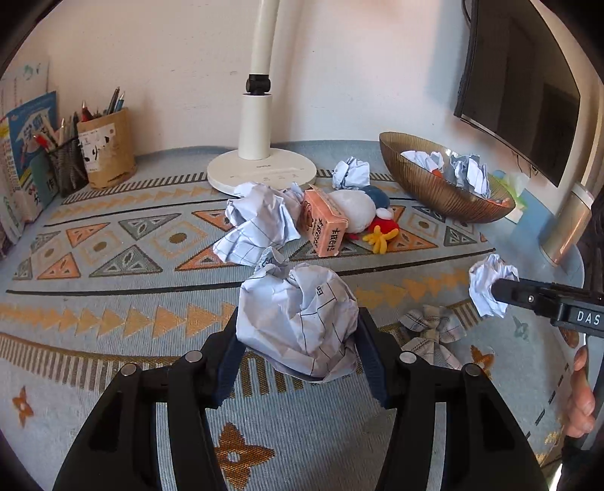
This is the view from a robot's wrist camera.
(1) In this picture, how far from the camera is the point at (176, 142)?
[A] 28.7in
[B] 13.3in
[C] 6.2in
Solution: B
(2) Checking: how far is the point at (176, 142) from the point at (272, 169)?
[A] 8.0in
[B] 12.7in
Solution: A
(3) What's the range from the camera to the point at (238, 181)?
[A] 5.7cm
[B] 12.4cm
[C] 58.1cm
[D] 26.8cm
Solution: D
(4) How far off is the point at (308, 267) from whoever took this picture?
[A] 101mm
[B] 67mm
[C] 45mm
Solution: A
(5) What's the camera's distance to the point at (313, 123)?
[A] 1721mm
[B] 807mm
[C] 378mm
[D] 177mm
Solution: C
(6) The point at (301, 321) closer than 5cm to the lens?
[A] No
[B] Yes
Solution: A
